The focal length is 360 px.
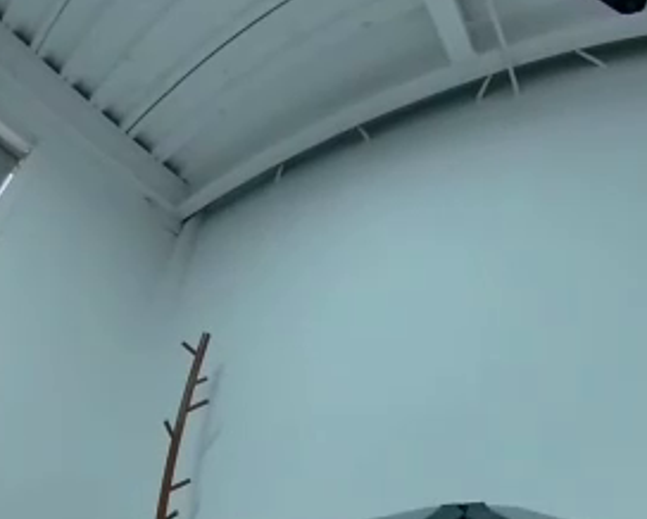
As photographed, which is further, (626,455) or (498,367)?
(498,367)

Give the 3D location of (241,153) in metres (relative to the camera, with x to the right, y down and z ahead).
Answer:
(-0.535, -0.670, 2.428)

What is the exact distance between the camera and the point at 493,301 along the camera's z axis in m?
0.957

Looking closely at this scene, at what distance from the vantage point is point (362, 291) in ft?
4.319

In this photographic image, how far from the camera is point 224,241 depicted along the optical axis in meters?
2.267

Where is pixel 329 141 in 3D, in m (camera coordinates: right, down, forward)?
(0.014, -0.705, 2.228)

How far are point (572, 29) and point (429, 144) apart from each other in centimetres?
85.7

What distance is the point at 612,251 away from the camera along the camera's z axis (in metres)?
0.795

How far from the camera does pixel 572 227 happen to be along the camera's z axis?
0.926 meters

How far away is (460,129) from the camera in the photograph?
5.118 feet

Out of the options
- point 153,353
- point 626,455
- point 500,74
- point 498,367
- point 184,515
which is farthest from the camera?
point 153,353

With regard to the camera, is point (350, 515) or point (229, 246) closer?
point (350, 515)

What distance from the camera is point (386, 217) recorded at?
4.850 ft

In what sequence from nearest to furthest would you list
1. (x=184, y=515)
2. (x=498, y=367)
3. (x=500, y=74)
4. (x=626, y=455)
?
(x=626, y=455)
(x=498, y=367)
(x=184, y=515)
(x=500, y=74)

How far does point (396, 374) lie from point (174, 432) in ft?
2.776

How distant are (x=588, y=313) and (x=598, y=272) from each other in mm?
135

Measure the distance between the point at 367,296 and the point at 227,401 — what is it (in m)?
0.734

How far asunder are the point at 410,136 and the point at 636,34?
3.981 feet

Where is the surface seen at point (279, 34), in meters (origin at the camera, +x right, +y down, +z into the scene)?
(-0.274, -1.104, 1.777)

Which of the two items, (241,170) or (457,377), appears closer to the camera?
(457,377)

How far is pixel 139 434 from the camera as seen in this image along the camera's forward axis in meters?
1.739

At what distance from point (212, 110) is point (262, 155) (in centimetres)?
41.5

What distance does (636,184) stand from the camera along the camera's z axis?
2.830 feet
